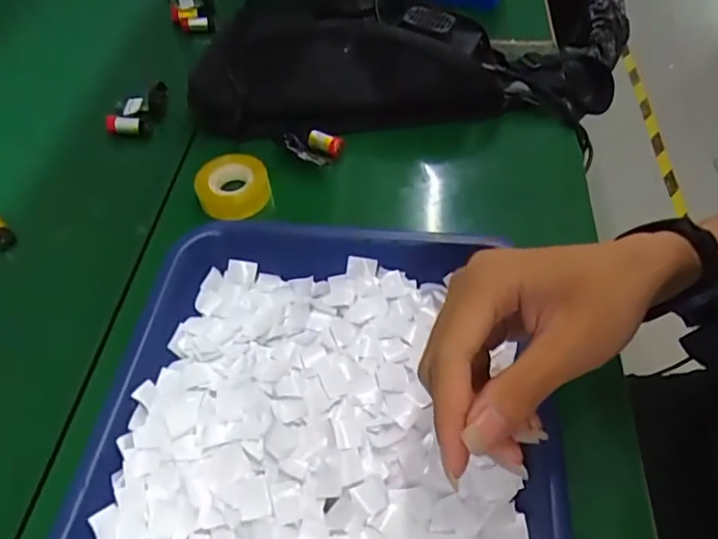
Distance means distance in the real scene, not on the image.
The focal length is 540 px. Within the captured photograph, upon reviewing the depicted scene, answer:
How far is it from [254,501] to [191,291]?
0.562 ft

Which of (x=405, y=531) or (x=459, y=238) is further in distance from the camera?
(x=459, y=238)

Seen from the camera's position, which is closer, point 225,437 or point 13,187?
point 225,437

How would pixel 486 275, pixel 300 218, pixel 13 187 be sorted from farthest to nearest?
pixel 300 218 > pixel 13 187 > pixel 486 275

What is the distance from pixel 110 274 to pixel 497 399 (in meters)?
0.32

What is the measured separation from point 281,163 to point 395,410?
10.60 inches

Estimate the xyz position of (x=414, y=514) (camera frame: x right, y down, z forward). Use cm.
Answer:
(2.8, 12.5, 27.8)

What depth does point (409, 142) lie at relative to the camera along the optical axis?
511 millimetres

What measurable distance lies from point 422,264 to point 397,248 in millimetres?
20

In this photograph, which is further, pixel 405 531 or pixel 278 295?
pixel 278 295

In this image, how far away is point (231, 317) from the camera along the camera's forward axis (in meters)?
0.36

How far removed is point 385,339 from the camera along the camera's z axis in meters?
0.34

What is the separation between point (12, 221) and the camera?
0.43 metres

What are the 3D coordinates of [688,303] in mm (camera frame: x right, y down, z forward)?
(175, 18, 289)

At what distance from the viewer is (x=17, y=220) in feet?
1.40

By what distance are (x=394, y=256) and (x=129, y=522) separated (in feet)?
0.72

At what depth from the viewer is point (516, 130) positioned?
50.4 cm

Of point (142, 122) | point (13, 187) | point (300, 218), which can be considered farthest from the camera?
point (300, 218)

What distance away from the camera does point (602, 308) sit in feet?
0.76

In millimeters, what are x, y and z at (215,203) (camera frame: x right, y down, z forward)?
(-114, -52, 430)

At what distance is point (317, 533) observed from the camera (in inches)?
10.79

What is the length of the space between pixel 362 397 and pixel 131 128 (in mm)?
341

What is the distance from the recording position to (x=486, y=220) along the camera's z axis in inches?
17.09
